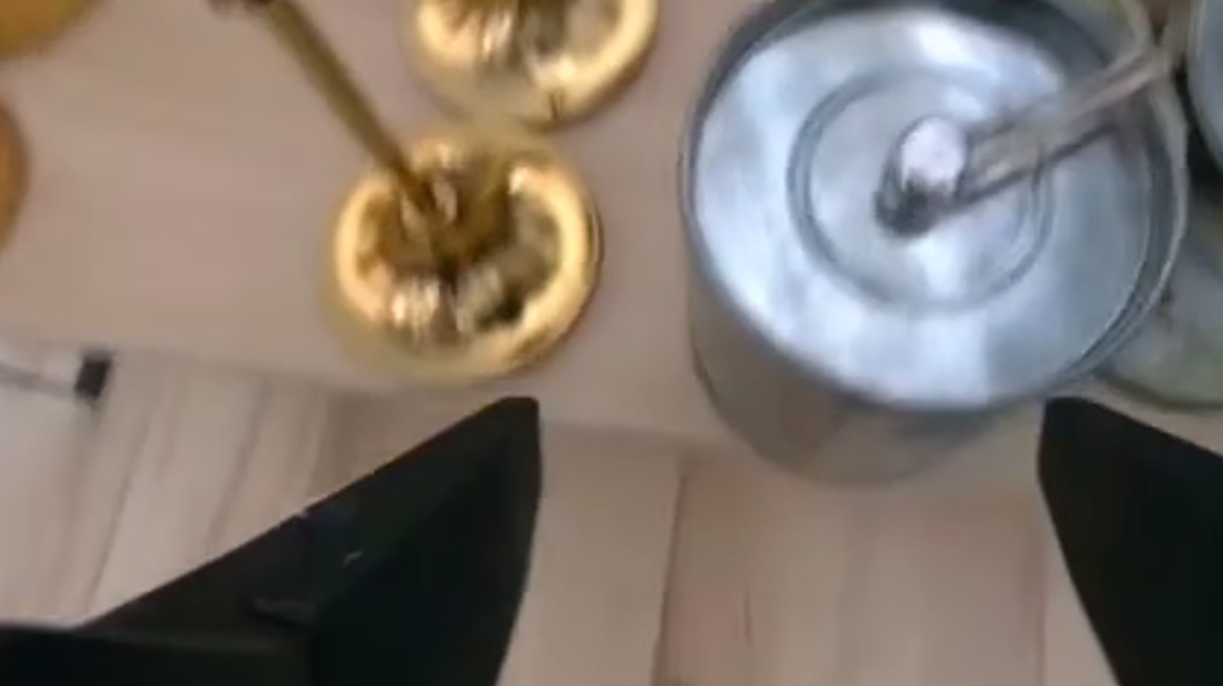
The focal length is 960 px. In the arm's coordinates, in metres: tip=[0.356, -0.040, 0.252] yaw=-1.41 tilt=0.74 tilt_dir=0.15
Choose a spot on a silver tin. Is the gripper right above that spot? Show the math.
Silver tin: pixel (876, 334)
Going straight down, the gripper lands at: (736, 603)
Offset right in the picture ≈ 0.014 m
Offset up in the picture ≈ 0.022 m
Picture right, in the arm's axes = (cos(yaw), sin(yaw)) = (cos(-1.41), sin(-1.41)) = (0.160, -0.987)
Picture up, in the arm's axes = (-sin(yaw), cos(yaw)) = (0.987, 0.160)
Move = offset right * picture right + offset up * picture up = 0.014 * (0.160, -0.987) + 0.022 * (0.987, 0.160) = (0.024, -0.010) m
New position = tip + move = (0.356, -0.040) + (0.024, -0.010) = (0.380, -0.050) m
Length of the move = sqrt(0.024^2 + (-0.010)^2) = 0.026 m
Lined up (within 0.02 m)? 0.026 >= 0.02, so no
